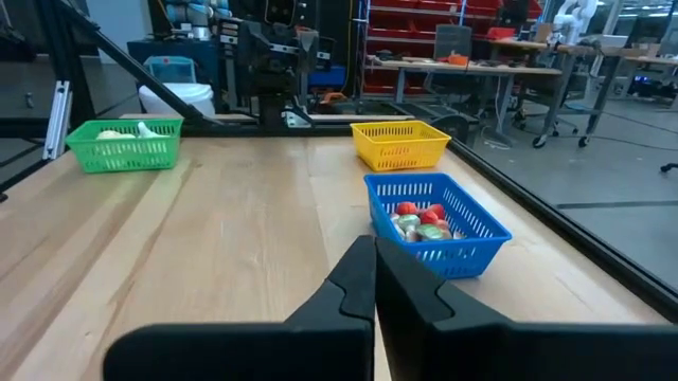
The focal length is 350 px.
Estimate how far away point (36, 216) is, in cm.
41.2
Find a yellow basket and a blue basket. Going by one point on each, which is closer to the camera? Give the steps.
Yellow basket: at (396, 144), depth ≈ 56.6 cm
Blue basket: at (458, 258), depth ≈ 32.5 cm
Comparison: 32.5 < 56.6
Answer: blue basket
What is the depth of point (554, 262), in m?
0.38
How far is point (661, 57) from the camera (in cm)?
437.0
